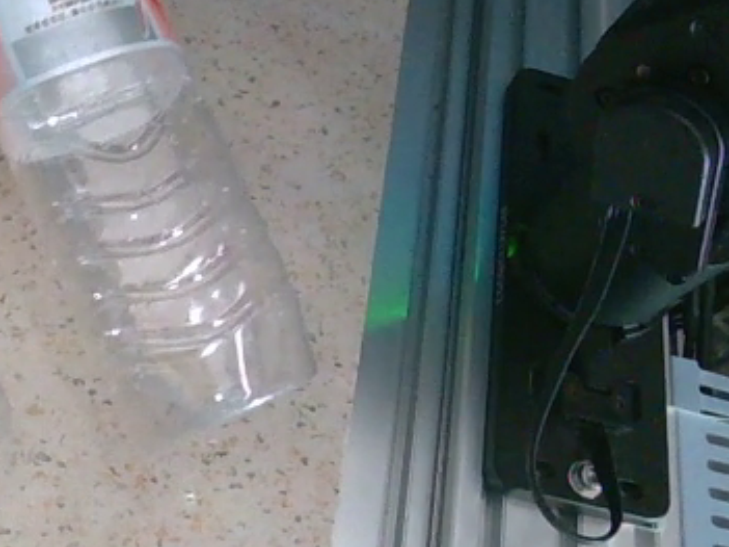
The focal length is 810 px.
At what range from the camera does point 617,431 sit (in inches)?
12.53

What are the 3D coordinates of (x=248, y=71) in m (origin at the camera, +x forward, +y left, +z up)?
(0.353, 0.051, 0.088)

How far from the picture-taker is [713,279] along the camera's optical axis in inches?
14.34

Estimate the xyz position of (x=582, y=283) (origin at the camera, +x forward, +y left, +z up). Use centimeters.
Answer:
(30.9, -7.9, -0.4)

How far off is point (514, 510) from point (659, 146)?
14.1 cm

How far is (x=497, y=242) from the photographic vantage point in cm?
35.2

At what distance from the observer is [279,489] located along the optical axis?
276mm

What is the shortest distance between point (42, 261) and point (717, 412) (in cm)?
27.4

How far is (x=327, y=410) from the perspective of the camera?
0.29 metres

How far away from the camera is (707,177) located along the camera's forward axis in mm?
233

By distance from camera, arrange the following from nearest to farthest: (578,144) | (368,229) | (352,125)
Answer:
1. (578,144)
2. (368,229)
3. (352,125)

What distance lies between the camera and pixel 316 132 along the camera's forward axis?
34.9cm

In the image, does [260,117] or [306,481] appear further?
[260,117]

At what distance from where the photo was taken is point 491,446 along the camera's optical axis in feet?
1.00

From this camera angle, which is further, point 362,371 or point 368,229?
point 368,229

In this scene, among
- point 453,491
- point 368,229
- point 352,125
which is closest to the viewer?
point 453,491

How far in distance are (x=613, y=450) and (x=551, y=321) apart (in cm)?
5.4

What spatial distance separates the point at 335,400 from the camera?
29.7cm

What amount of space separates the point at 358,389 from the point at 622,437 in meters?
0.10

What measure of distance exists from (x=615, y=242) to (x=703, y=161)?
5.3cm

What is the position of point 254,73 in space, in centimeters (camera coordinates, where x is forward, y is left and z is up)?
(35.4, 4.9, 8.7)

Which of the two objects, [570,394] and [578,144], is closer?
[578,144]

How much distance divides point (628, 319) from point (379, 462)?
0.348ft
